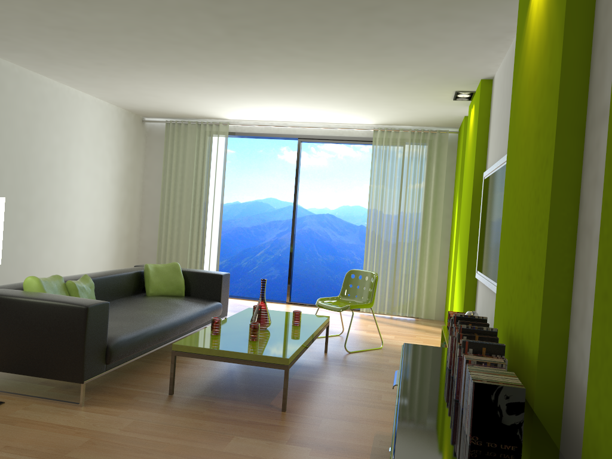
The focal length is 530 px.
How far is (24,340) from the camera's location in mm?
3293

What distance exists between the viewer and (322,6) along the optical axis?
3.46m

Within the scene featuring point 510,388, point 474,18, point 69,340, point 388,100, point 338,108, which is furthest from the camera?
point 338,108

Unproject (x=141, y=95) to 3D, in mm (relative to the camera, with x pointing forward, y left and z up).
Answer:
(6570, 2034, 1656)

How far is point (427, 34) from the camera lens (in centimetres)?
381

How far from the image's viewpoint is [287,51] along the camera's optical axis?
4431 mm

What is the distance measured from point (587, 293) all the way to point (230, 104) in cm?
557

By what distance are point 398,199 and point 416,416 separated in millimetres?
5619

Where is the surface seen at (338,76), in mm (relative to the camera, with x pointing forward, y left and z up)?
(5057, -311, 1463)

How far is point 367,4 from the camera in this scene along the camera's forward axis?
3.37m

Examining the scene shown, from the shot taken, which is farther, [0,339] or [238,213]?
[238,213]

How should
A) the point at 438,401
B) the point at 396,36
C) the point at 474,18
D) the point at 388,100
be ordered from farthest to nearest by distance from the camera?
1. the point at 388,100
2. the point at 396,36
3. the point at 474,18
4. the point at 438,401

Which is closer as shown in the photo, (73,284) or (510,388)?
(510,388)

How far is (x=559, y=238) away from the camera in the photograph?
199 centimetres

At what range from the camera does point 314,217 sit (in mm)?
13909

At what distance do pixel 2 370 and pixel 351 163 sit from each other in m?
11.2

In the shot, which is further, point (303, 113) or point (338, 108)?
point (303, 113)

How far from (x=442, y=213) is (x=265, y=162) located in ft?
24.5

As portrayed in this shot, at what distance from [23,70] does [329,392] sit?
181 inches

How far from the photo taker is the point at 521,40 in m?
2.88

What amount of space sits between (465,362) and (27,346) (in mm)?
2687

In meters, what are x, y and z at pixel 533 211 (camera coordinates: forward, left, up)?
(2.27, -0.97, 0.08)

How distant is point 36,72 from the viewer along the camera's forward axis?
577 cm
